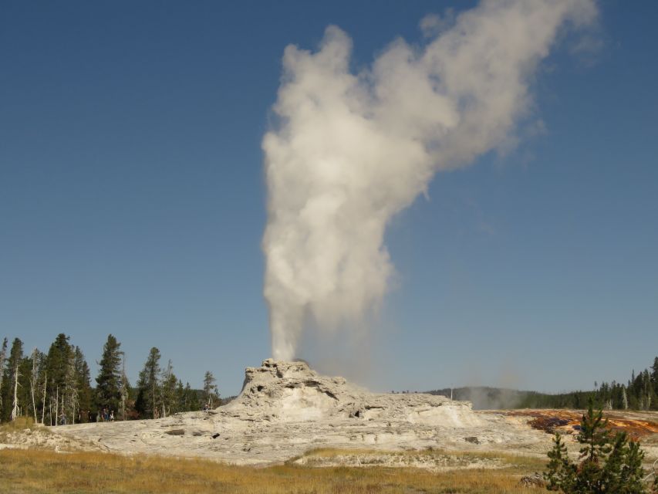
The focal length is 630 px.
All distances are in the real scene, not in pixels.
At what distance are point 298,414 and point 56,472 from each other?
28.6 m

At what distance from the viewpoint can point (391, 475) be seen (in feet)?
103

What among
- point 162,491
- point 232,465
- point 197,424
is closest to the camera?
point 162,491

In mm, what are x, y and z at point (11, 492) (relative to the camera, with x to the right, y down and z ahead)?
(-11463, 8855, 22844)

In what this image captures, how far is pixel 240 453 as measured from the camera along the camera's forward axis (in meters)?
43.5

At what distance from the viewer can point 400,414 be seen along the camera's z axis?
176 ft

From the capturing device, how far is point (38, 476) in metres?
27.4

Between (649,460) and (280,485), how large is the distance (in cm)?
2452

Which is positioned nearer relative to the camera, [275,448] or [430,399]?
[275,448]

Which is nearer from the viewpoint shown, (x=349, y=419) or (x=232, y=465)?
(x=232, y=465)

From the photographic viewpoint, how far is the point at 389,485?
1111 inches

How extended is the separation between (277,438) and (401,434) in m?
9.28

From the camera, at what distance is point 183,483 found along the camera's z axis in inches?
1077

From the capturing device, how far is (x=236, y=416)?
53.3m

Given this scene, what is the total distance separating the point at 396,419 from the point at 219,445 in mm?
15055

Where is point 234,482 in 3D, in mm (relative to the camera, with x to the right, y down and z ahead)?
(-4254, 10566, 28328)

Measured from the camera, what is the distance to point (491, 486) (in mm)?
26594

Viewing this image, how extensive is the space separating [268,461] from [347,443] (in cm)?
736

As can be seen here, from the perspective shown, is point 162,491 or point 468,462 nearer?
point 162,491

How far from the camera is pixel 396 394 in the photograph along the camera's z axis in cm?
5925

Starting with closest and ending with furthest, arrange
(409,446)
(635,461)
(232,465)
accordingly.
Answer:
(635,461), (232,465), (409,446)

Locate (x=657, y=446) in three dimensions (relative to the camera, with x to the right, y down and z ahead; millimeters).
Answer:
(24120, 14636, 46375)

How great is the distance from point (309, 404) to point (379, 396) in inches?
273
